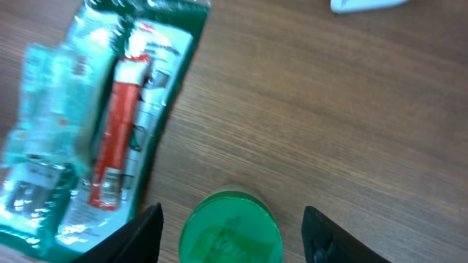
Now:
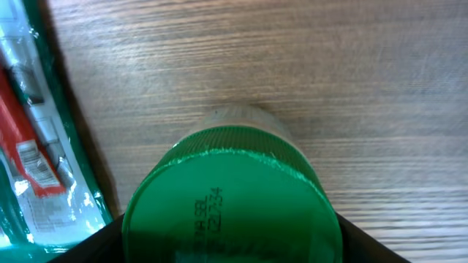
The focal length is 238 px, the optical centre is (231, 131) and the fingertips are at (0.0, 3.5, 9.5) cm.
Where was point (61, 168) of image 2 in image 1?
[121, 194]
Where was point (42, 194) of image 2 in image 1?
[95, 205]
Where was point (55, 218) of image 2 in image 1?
[88, 225]
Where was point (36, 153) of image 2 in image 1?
[116, 178]
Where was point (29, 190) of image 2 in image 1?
[85, 198]
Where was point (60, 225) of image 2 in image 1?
[86, 233]
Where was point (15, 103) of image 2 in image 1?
[126, 145]
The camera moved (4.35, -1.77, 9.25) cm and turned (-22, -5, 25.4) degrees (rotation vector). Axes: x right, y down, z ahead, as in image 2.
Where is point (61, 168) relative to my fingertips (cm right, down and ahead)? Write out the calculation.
In image 1: (121, 194)
Lens distortion: small
Without the rotation = (121, 194) rotated by (22, 5, -25.4) degrees = (165, 137)
Disparity in x = 165 - 61 = 104 px
Pixels from centre = 165 - 231 = -66 px
Depth = (focal length * move right - pixels from centre * move ahead) / disparity = (238 * 4.35 - (-66) * 9.25) / 104 = (1035.3 - (-610.5)) / 104 = 1645.8 / 104 = 15.8 cm
Right of the camera = (x - centre x) * depth / focal length = (61 - 231) * 15.8 / 238 = -11.3 cm
Down from the camera = (y - centre y) * depth / focal length = (168 - 131) * 15.8 / 238 = 2.5 cm
From the fingertips = (right, down, depth) - fingertips = (-11.3, 2.5, 15.8) - (0.0, 3.5, 9.5) = (-11.3, -1.0, 6.3) cm
Would the fingertips close on that exact spot? no
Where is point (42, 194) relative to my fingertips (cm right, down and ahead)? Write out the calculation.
In image 1: (95, 205)
Lens distortion: small
Without the rotation = (95, 205) rotated by (22, 5, -25.4) degrees = (151, 154)
Disparity in x = 151 - 42 = 109 px
Pixels from centre = 151 - 231 = -80 px
Depth = (focal length * move right - pixels from centre * move ahead) / disparity = (238 * 4.35 - (-80) * 9.25) / 109 = (1035.3 - (-740)) / 109 = 1775.3 / 109 = 16.3 cm
Right of the camera: about -13.1 cm
Down from the camera: about 4.4 cm
From the fingertips = (right, down, depth) - fingertips = (-13.1, 4.4, 16.3) - (0.0, 3.5, 9.5) = (-13.1, 0.9, 6.8) cm
Would the fingertips close on that exact spot? no
